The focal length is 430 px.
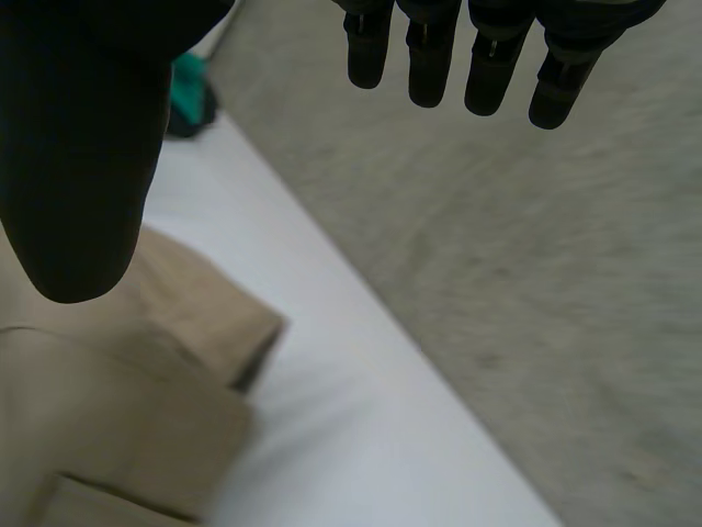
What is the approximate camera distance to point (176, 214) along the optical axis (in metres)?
0.48

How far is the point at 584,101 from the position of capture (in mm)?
535

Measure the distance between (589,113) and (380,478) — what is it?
48.7 cm

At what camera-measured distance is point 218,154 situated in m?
0.68

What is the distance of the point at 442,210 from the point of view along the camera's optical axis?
24.81 inches

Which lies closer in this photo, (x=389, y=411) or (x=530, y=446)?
(x=389, y=411)

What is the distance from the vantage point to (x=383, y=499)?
368 millimetres

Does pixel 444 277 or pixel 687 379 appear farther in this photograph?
pixel 444 277

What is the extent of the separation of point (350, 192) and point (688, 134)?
44.4cm

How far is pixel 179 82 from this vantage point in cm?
59.6

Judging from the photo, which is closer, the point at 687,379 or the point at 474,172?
the point at 687,379

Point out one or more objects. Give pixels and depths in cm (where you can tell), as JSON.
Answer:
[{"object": "tan garment", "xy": [120, 385]}, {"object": "green cloth", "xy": [192, 94], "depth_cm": 61.2}]

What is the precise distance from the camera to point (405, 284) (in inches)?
26.01

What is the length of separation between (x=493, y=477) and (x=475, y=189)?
37.1 centimetres

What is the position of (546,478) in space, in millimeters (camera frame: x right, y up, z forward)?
(260, -284, 557)

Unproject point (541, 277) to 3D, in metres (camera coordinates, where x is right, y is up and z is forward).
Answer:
(0.253, -0.022, 0.561)

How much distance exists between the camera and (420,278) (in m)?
0.65

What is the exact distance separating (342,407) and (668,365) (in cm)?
38.0
